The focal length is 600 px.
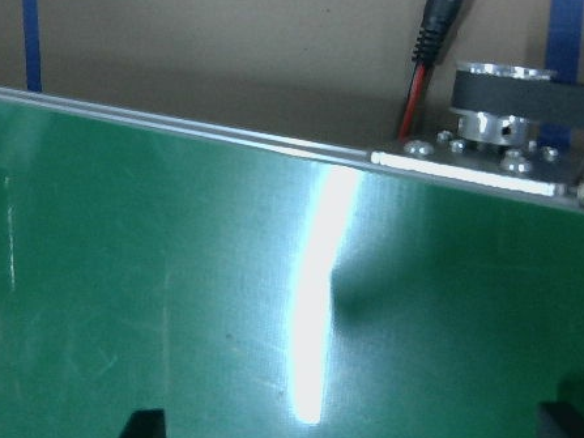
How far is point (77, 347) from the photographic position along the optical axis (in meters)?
0.223

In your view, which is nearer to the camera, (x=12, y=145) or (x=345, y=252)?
(x=345, y=252)

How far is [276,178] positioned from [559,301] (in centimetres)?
7.8

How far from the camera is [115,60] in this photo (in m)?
0.278

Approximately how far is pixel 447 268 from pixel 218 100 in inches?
5.58

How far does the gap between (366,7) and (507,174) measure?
104 millimetres

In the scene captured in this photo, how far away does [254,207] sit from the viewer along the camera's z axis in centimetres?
17.4

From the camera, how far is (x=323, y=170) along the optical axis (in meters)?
0.160

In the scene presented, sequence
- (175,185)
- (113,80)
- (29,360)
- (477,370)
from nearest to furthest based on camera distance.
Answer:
1. (477,370)
2. (175,185)
3. (29,360)
4. (113,80)

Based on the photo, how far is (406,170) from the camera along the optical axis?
5.97 inches

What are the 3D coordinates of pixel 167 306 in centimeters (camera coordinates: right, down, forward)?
(-4.0, 2.8, 19.8)

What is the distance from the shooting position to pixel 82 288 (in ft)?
0.709

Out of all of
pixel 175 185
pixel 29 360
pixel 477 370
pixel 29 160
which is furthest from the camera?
pixel 29 360

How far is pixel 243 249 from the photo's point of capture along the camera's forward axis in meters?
0.179

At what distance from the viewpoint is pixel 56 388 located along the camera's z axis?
0.233 m

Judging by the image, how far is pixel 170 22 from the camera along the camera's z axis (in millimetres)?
260

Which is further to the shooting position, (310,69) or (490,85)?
(310,69)

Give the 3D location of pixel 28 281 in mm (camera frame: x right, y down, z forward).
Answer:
(-99, 23, 230)

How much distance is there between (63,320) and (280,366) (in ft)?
0.300

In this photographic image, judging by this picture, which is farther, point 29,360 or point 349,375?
point 29,360

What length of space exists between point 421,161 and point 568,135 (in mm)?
72

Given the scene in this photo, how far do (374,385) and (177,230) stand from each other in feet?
0.248

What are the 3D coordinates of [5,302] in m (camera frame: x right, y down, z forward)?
(-0.111, 0.032, 0.239)
